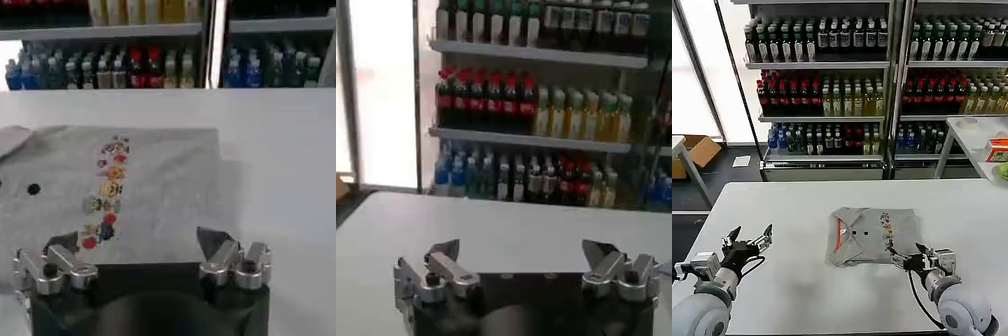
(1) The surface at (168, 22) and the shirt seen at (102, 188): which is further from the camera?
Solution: surface at (168, 22)
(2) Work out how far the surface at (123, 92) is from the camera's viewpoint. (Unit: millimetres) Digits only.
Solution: 525
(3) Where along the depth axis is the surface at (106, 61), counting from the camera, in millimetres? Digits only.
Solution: 1295
